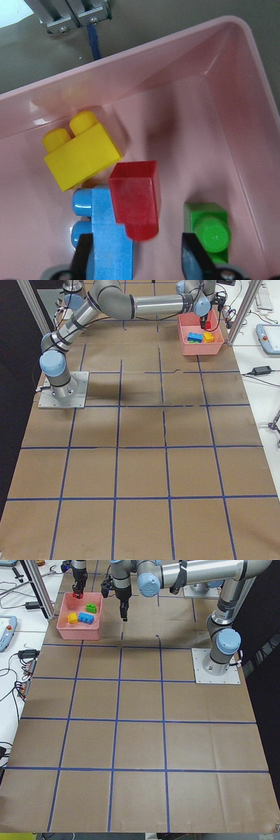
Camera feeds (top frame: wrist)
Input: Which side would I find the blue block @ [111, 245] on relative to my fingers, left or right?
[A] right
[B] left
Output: B
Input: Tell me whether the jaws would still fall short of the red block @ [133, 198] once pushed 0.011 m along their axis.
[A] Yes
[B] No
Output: A
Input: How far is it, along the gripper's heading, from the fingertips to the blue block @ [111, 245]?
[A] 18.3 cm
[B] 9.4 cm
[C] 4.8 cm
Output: B
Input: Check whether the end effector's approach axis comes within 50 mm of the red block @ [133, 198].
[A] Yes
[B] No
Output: A
